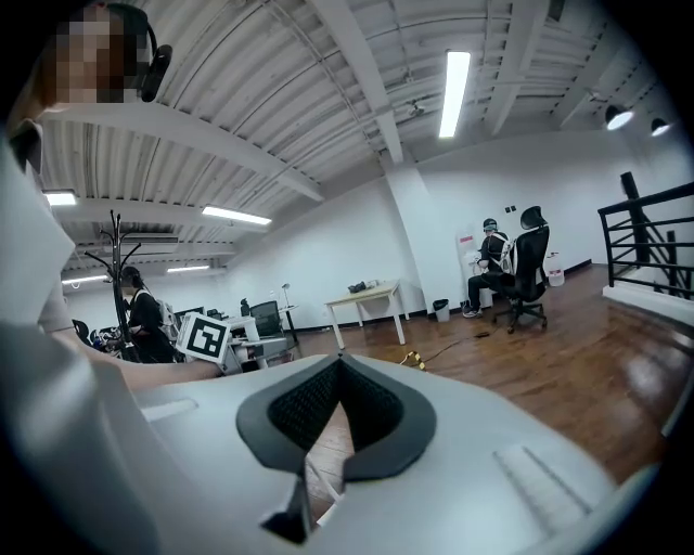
**Question:** For pixel 398,258 and pixel 300,130, whose distance to the camera is larger?
1. pixel 398,258 2. pixel 300,130
**Answer:** 1. pixel 398,258

**Question:** Judge whether pixel 325,157 lies more than 2 metres away from the camera.
1. Yes 2. No
**Answer:** 1. Yes

**Question:** What depth does the camera see pixel 280,176 at?
1. 1.3 metres 2. 2.0 metres
**Answer:** 2. 2.0 metres

**Question:** Estimate how far from the lens pixel 395,194 is.
1. 0.6 metres 2. 1.5 metres 3. 0.9 metres 4. 2.5 metres
**Answer:** 4. 2.5 metres

